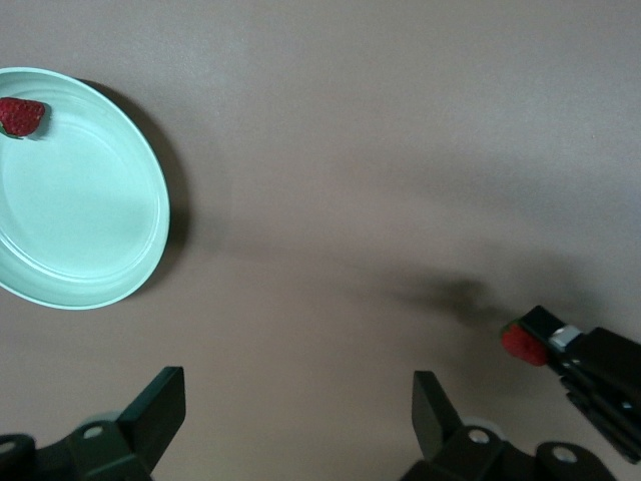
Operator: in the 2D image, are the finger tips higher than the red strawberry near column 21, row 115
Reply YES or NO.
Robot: NO
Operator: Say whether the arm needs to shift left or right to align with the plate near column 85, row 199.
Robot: left
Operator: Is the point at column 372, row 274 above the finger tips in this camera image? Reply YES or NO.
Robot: YES
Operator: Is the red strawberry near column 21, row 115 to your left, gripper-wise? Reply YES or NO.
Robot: YES
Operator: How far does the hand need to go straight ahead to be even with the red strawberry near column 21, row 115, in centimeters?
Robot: around 14.6 cm
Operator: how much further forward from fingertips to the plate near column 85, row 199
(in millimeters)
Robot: around 176 mm
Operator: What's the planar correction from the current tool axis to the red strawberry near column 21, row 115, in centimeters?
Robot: 22.3 cm to the left, 15.0 cm up
